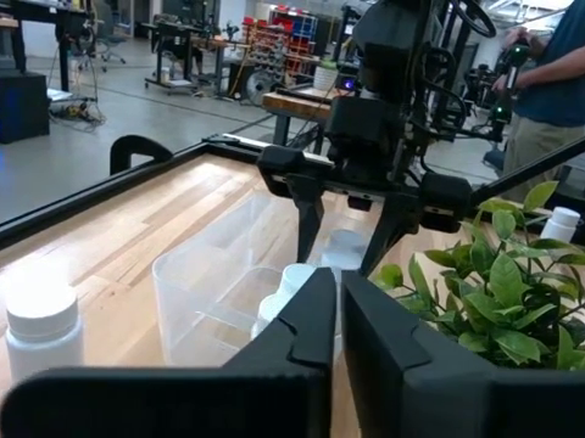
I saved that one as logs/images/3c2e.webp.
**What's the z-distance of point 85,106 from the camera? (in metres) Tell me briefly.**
Close to 3.761 m.

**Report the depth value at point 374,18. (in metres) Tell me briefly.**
0.316 m or so.

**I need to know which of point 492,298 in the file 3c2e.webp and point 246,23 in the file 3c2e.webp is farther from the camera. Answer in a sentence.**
Point 246,23 in the file 3c2e.webp is further away.

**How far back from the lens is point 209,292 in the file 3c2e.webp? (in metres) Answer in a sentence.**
That's 0.369 m.

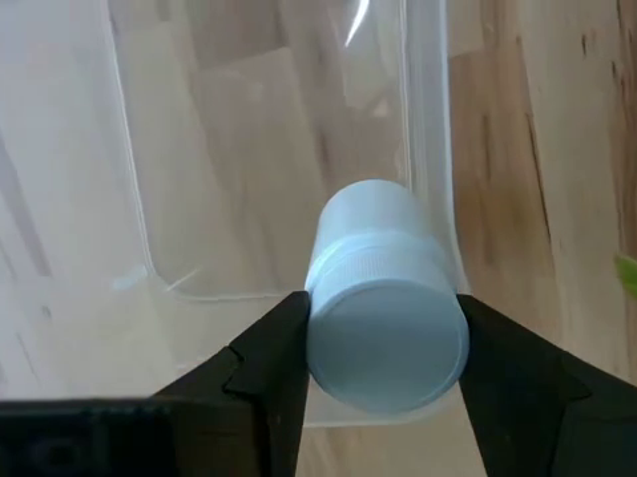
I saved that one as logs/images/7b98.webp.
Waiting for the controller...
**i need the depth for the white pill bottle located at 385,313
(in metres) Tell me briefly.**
Estimated at 0.089 m.

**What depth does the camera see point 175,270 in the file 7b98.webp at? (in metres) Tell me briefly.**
About 0.200 m.

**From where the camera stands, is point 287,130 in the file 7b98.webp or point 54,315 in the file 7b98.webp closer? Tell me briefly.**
Point 287,130 in the file 7b98.webp, it seems.

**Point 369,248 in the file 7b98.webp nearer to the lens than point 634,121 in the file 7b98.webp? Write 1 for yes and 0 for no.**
1

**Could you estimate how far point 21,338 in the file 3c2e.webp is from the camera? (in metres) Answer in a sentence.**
I'd say 0.228 m.

